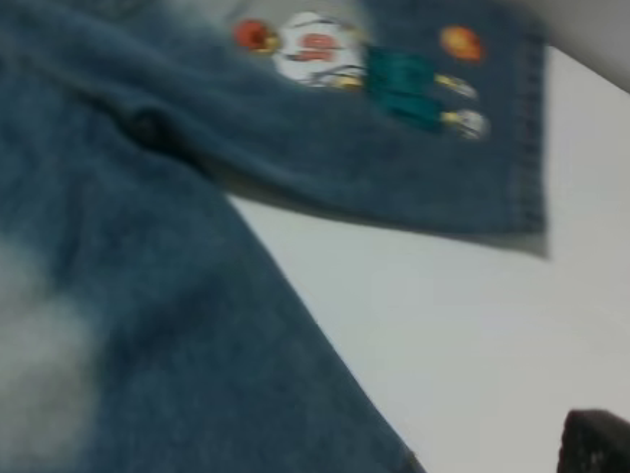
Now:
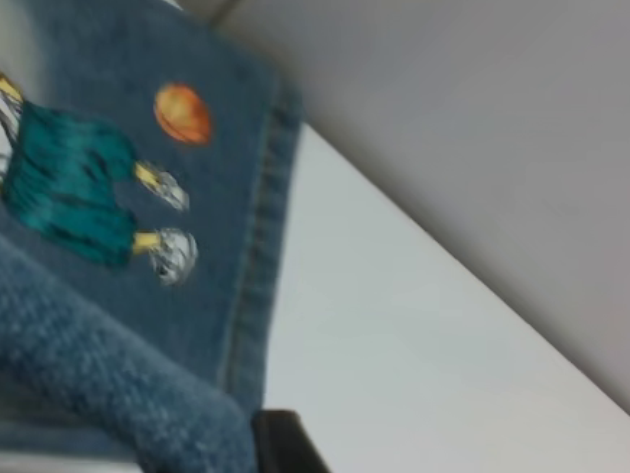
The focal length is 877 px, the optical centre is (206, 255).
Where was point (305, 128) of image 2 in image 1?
[548, 46]
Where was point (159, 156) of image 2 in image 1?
[450, 69]
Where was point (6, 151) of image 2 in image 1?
[362, 65]
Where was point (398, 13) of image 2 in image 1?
out of view
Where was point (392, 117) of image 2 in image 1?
[612, 26]
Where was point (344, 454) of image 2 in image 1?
[610, 245]
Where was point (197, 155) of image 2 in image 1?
[475, 66]
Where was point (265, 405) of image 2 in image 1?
[546, 213]
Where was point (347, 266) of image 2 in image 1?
[595, 132]
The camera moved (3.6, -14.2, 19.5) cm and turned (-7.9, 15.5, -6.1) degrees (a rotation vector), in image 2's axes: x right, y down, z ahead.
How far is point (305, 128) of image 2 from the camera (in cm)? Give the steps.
In image 1: (548, 46)
Lens distortion: small
With the camera's turn undone = (548, 46) rotated by (7.9, -15.5, 6.1) degrees = (329, -43)
Shift in y = -43 - 128 = -171 px
Pixels from centre = -43 - 255 = -298 px
Depth = (focal length * move down - pixels from centre * move ahead) / shift = (877 * (-14.2) - (-298) * 19.5) / (-171) = (-12453.4 - (-5811)) / (-171) = -6642.4 / (-171) = 38.8 cm
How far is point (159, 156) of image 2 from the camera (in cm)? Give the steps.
In image 1: (450, 69)
Lens distortion: small
With the camera's turn undone = (450, 69) rotated by (7.9, -15.5, 6.1) degrees = (236, -37)
Shift in y = -37 - 156 = -193 px
Pixels from centre = -37 - 255 = -292 px
Depth = (focal length * move down - pixels from centre * move ahead) / shift = (877 * (-14.2) - (-292) * 19.5) / (-193) = (-12453.4 - (-5694)) / (-193) = -6759.4 / (-193) = 35.0 cm
